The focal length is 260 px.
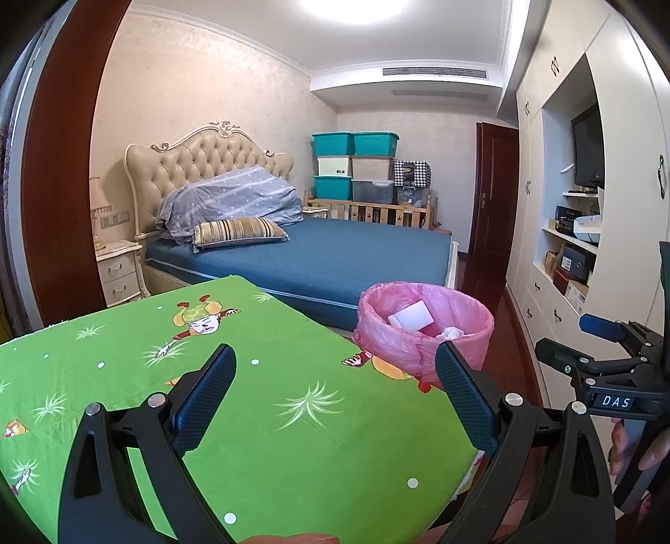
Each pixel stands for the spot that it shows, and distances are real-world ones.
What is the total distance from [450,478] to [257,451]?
0.17m

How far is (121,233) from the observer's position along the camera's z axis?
145.7cm

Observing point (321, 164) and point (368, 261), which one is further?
point (321, 164)

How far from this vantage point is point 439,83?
2.49 meters

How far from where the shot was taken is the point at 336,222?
2.30m

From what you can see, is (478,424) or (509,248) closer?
(478,424)

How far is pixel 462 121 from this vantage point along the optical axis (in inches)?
122.67

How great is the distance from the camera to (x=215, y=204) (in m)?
1.64

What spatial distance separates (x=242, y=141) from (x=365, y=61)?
2096mm

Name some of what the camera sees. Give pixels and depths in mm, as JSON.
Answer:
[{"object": "green tablecloth", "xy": [251, 418], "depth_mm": 223}]

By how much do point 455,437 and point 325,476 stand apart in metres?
0.13

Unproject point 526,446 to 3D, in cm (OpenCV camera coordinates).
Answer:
(5.0, 4.5, 4.3)

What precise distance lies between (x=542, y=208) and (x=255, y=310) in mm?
2071

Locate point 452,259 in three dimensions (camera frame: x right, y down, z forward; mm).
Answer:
(782, -115, 1633)

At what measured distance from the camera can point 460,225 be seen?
143.56 inches

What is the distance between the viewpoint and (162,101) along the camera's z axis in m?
1.43

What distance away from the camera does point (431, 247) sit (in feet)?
5.21
